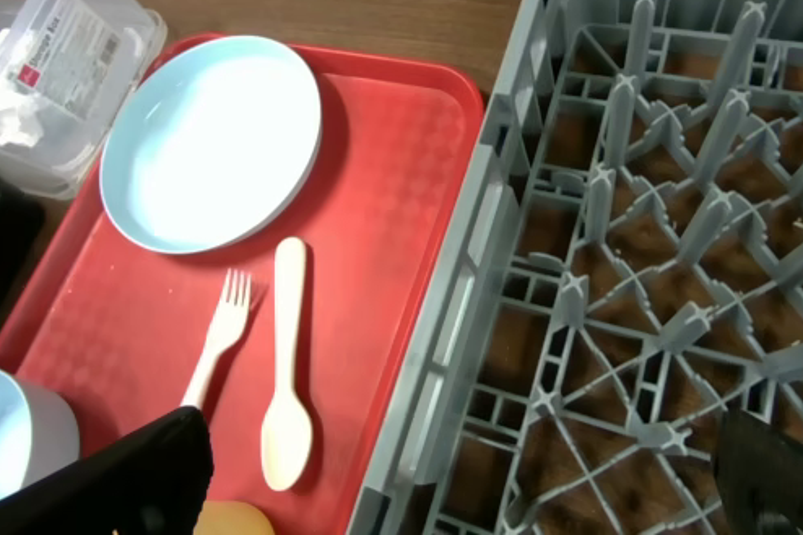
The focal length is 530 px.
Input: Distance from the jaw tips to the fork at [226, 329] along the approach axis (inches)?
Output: 8.7 in
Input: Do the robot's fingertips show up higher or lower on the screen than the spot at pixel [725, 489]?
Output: higher
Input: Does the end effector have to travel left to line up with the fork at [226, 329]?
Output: yes
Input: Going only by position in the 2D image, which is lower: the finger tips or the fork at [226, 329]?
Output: the finger tips
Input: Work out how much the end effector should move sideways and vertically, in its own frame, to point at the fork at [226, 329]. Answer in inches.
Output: left: 6.2 in, down: 5.0 in
